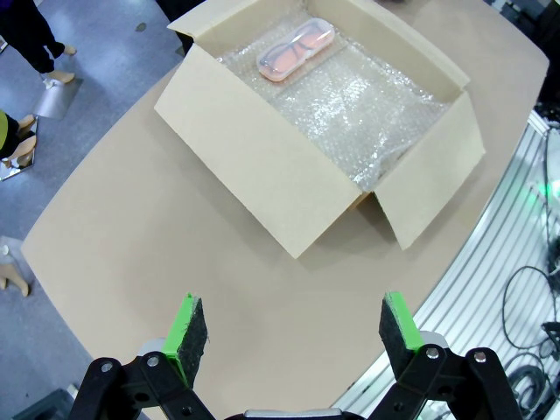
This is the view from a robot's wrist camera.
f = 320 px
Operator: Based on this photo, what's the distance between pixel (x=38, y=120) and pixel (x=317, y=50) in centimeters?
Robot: 191.1
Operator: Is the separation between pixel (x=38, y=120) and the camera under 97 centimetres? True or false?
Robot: false
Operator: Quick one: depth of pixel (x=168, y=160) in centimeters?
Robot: 50.0
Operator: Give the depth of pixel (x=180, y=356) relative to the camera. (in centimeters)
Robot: 10.1
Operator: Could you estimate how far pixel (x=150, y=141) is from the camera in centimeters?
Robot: 50.8
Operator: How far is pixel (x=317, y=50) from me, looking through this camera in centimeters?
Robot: 51.1
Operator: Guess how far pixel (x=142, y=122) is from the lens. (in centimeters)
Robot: 51.7
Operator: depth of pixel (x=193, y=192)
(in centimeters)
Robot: 48.8
